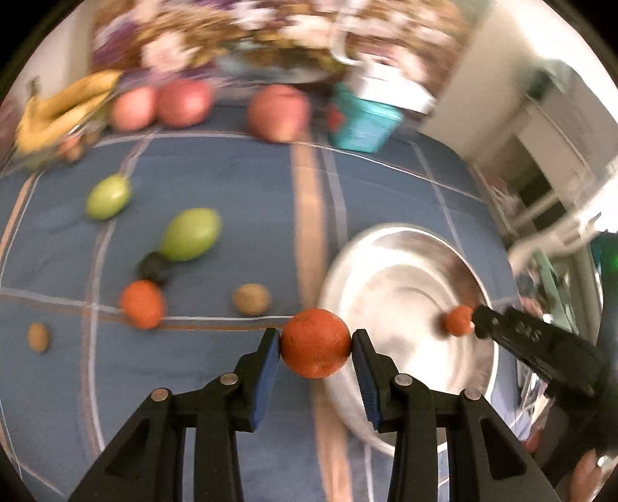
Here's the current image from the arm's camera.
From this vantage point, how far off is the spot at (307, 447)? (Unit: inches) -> 6.2 in from the camera.
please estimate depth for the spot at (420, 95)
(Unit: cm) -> Maybe 23.2 cm.
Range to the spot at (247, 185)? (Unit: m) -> I'd estimate 0.227 m.
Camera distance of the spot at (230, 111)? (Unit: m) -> Estimated at 0.277 m.
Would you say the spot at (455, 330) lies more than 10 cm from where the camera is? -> yes
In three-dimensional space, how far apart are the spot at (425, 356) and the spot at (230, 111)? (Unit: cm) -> About 40.8 cm, straight-line.
